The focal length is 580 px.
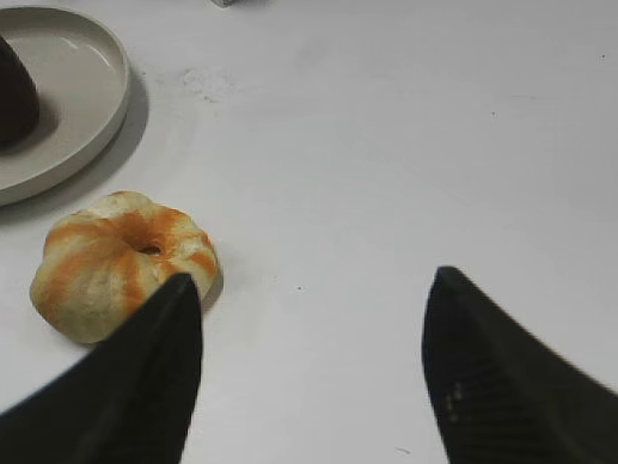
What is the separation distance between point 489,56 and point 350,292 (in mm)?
257

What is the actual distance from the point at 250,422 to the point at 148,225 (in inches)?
5.53

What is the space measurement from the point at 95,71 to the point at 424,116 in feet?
0.971

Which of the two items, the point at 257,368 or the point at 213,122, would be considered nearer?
the point at 257,368

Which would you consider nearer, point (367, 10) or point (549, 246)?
point (549, 246)

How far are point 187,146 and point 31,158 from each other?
127 millimetres

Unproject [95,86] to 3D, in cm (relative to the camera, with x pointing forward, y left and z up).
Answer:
(51.5, 18.8, 12.8)

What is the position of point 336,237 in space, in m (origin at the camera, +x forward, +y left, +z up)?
(0.410, -0.019, -0.004)

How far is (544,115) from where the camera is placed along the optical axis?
1.486ft

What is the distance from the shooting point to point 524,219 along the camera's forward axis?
15.74 inches

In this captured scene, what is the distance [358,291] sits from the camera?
38.5 centimetres

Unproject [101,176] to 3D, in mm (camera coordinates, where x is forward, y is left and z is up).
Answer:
(467, 164, 44)

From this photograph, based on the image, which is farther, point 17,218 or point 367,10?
point 367,10

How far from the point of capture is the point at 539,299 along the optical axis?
36.5 centimetres

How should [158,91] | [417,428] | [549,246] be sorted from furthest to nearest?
[158,91] → [549,246] → [417,428]

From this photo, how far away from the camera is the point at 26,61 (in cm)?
53.9

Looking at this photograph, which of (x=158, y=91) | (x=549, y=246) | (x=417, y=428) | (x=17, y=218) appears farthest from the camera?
(x=158, y=91)

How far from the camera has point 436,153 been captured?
44.4 centimetres

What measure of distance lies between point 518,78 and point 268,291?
275mm

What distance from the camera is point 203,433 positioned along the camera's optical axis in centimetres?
35.0

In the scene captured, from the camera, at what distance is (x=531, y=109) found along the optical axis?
1.505 feet

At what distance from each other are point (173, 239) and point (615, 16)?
430 millimetres

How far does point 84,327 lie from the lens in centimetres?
35.5
